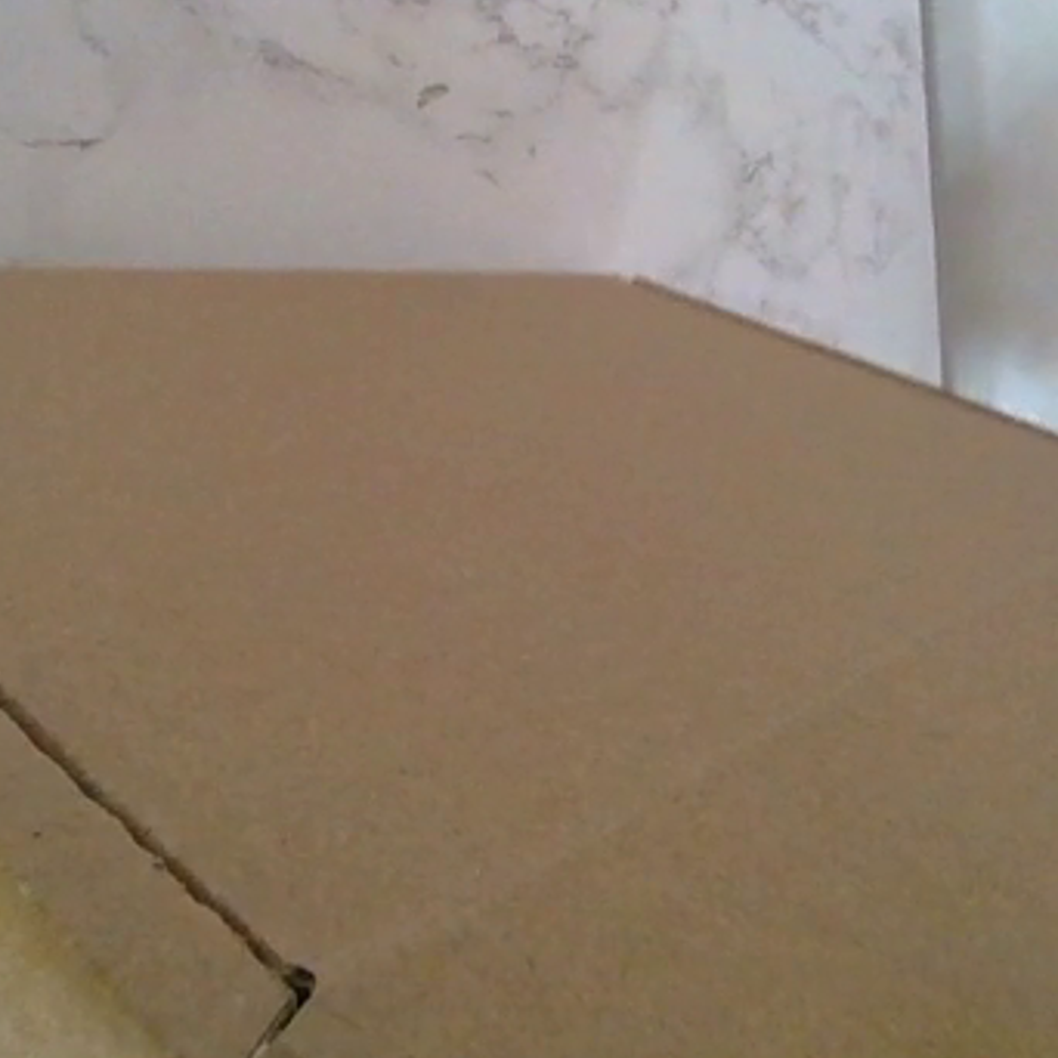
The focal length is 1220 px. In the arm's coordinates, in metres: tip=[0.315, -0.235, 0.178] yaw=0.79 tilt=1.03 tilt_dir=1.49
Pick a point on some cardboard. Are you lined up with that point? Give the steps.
Cardboard: pixel (487, 713)
Where the gripper would land if lowered straight down: (436, 775)
Error right in the picture ≈ 0.013 m
Error up in the picture ≈ 0.003 m
Picture right, in the arm's axes = (cos(yaw), sin(yaw)) = (cos(0.79), sin(0.79)) = (0.704, 0.710)
Picture up, in the arm's axes = (-sin(yaw), cos(yaw)) = (-0.710, 0.704)
Move = error right × picture right + error up × picture up = 0.013 × (0.704, 0.710) + 0.003 × (-0.710, 0.704) = (0.007, 0.011) m
New position = tip + move = (0.315, -0.235) + (0.007, 0.011) = (0.322, -0.224) m
Length of the move = √(0.007² + 0.011²) = 0.013 m
Lined up (within 0.02 m)? 0.013 < 0.02, so yes
